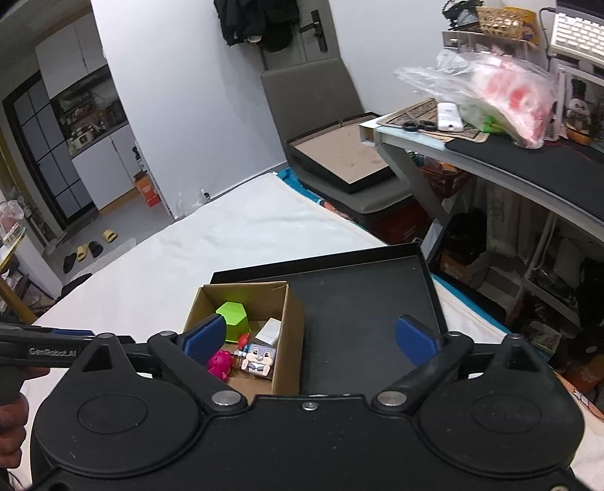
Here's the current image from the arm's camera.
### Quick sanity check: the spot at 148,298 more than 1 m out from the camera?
no

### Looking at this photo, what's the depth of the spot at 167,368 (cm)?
6.6

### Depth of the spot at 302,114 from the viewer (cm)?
99.8

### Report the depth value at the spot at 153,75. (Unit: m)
1.253

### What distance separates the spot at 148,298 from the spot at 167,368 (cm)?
67.0

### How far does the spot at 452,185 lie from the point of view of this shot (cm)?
65.6

